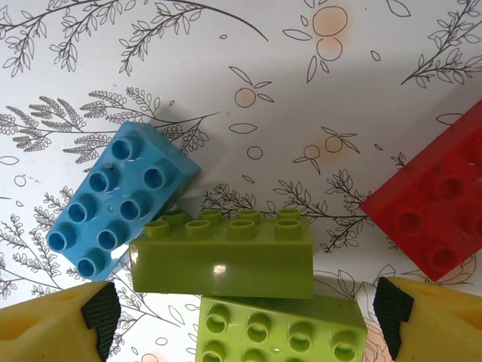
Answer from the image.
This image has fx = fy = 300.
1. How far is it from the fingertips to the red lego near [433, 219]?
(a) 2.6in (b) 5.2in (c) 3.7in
(a)
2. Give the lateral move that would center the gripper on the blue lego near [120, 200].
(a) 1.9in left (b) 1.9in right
(a)
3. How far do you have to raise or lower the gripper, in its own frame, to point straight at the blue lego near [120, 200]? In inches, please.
0.6in up
